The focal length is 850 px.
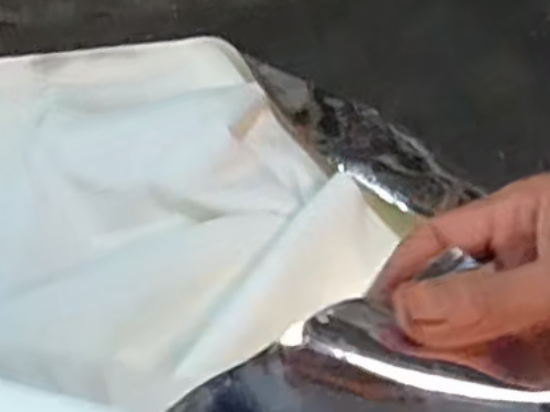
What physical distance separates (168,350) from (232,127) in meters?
0.270

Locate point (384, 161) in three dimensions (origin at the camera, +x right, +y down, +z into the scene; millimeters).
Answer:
(125, -52, 973)

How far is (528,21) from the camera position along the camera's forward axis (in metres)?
1.238

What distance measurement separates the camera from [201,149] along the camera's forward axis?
38.63 inches

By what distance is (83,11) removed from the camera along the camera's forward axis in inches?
49.91

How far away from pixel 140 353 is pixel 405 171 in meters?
0.348

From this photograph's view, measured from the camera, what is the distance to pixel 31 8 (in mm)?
1268

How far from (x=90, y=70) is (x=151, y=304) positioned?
1.093 feet

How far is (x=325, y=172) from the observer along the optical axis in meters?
1.015

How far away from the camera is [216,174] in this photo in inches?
38.22

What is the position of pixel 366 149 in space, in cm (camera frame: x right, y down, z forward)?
(10.8, -6.7, 99.8)

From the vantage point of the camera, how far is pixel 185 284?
36.42 inches

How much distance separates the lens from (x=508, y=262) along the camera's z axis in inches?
12.28

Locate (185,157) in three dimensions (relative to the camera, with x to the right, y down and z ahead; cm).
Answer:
(-10.3, -5.7, 98.3)

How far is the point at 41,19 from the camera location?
4.103 feet
